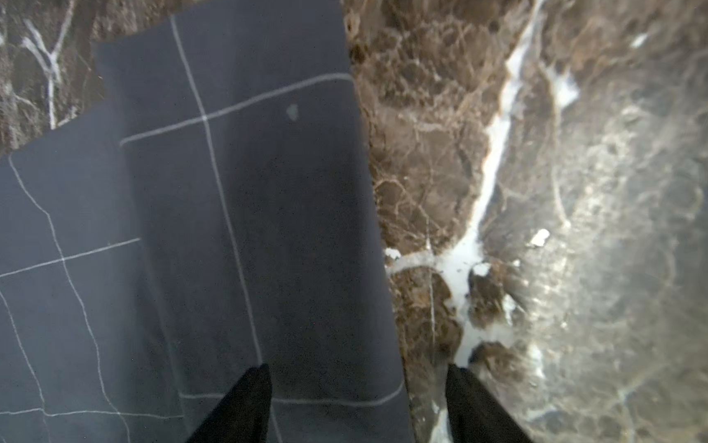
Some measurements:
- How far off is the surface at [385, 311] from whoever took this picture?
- 10.8 cm.
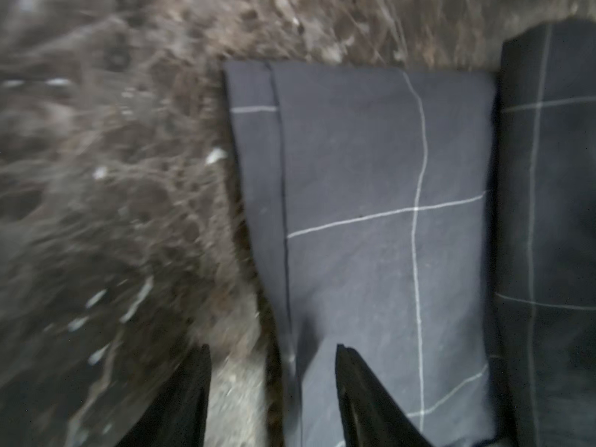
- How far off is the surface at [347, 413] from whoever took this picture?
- 8.8 cm.
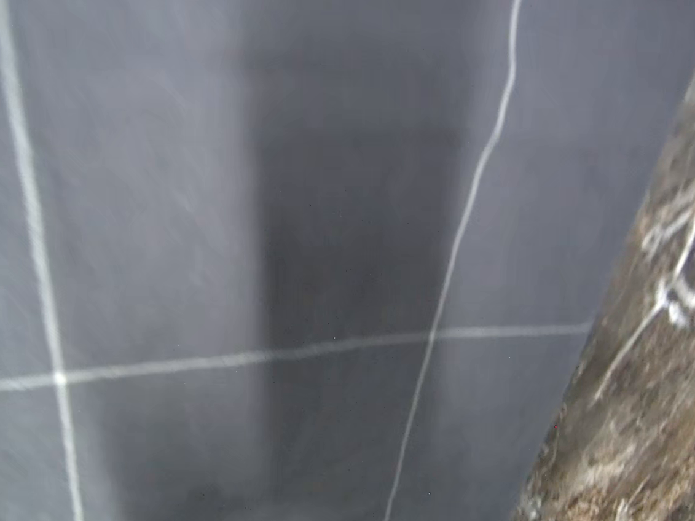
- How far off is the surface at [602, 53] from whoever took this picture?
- 11.7 cm.
